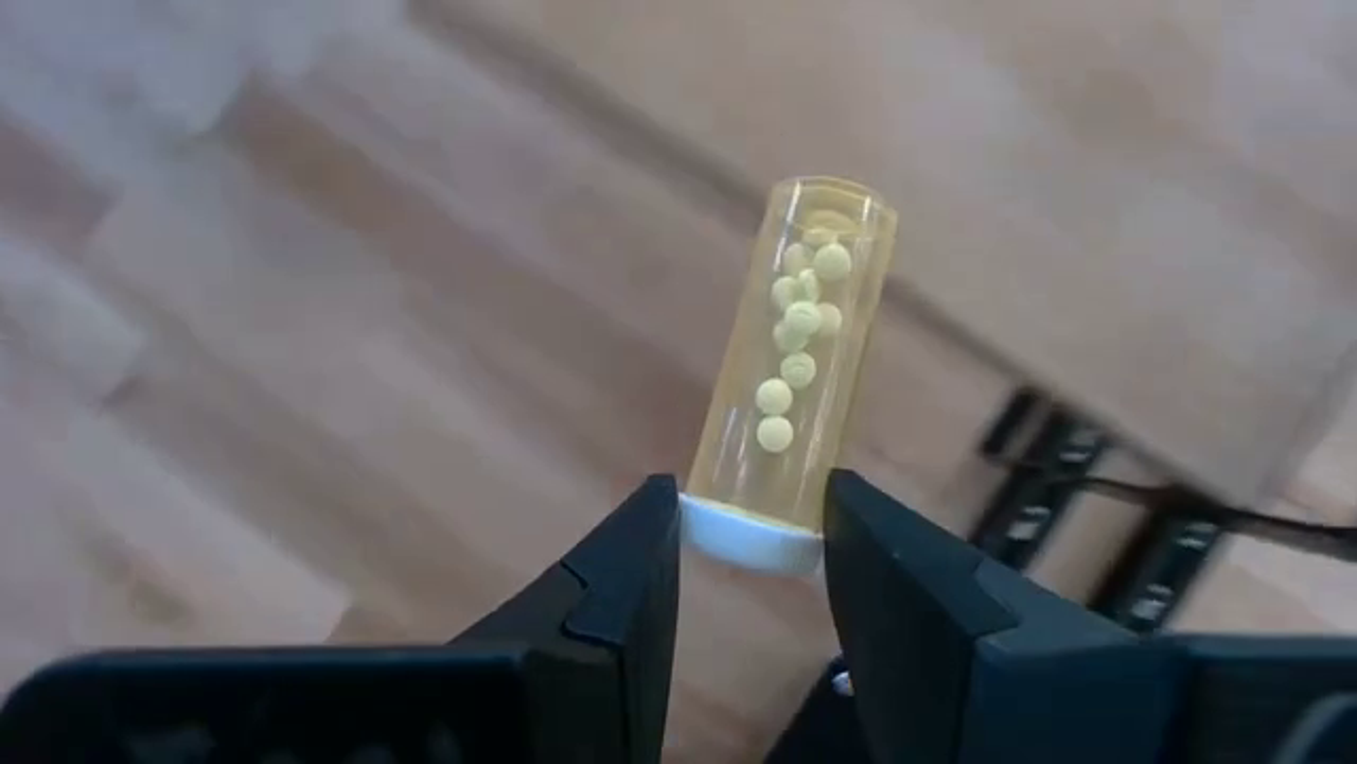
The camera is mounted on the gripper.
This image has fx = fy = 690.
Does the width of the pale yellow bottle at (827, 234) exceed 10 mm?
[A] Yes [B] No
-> A
